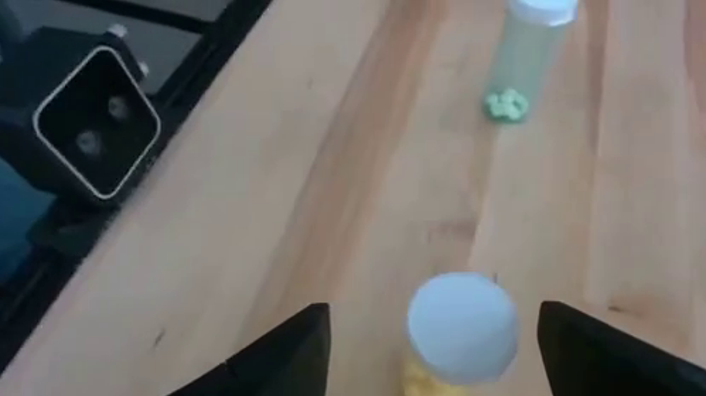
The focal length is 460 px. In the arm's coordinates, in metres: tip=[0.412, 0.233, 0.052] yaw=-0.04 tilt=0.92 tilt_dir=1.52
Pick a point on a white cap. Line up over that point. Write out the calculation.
White cap: at (463, 327)
Where the gripper would land: (445, 324)
Gap right in the picture ≈ 0.003 m
Gap up in the picture ≈ -0.003 m
Picture right, in the arm's axes = (cos(yaw), sin(yaw)) = (cos(-0.04), sin(-0.04)) = (0.999, -0.040)
Picture up, in the arm's axes = (-sin(yaw), cos(yaw)) = (0.040, 0.999)
Move = gap right × picture right + gap up × picture up = 0.003 × (0.999, -0.040) + (-0.003) × (0.040, 0.999) = (0.003, -0.003) m
New position = tip + move = (0.412, 0.233) + (0.003, -0.003) = (0.415, 0.230) m
Length of the move = √(0.003² + (-0.003)²) = 0.004 m
Lined up before the move (within 0.02 m)? 0.004 < 0.02, so yes
